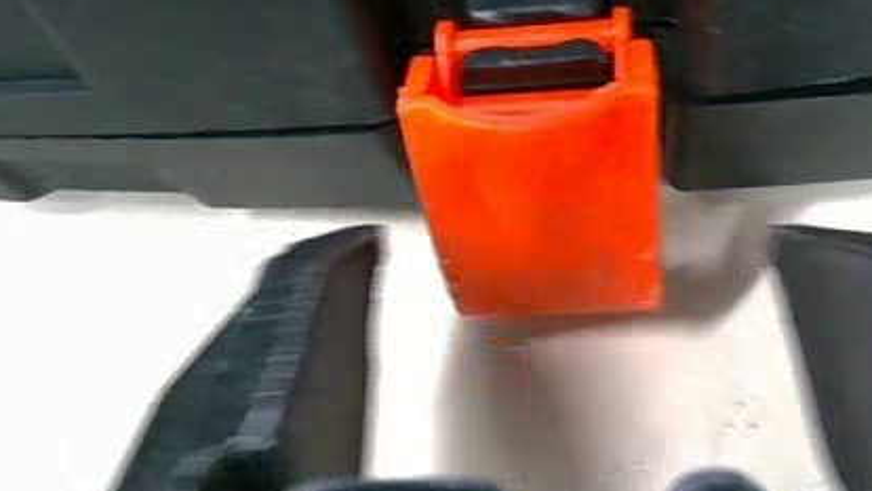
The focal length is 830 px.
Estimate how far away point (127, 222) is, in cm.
13.7
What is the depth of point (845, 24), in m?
0.089
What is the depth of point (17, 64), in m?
0.102
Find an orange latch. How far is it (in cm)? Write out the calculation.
Position in the image: (527, 121)
Edge pixels: (414, 171), (658, 157)
Size in pixels = sqrt((658 - 414)**2 + (171 - 157)**2) = 244 px
Actual size ~ 2.7 cm
Depth = focal length * actual size / size in pixels = 830 * 2.7 / 244 = 9.2 cm
